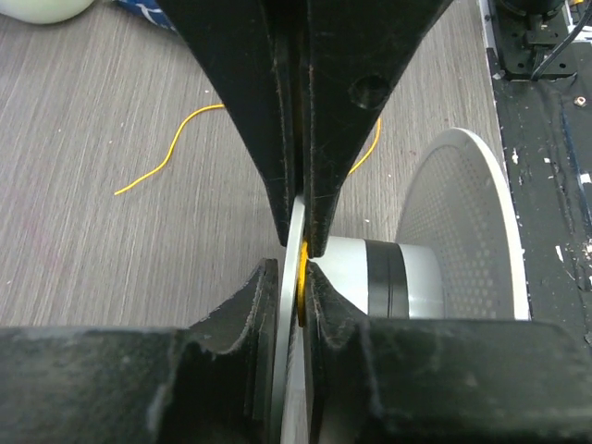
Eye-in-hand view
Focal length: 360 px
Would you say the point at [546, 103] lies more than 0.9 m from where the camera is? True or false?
false

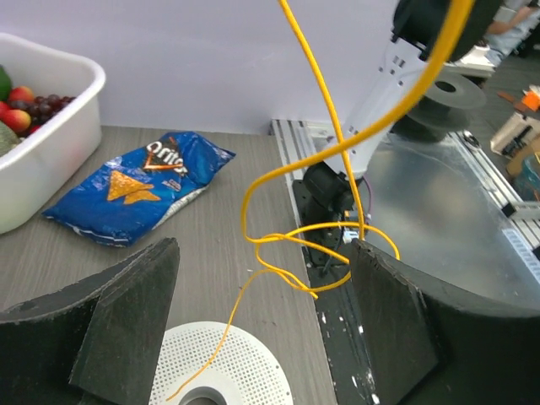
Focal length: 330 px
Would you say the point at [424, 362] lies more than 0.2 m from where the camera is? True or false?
false

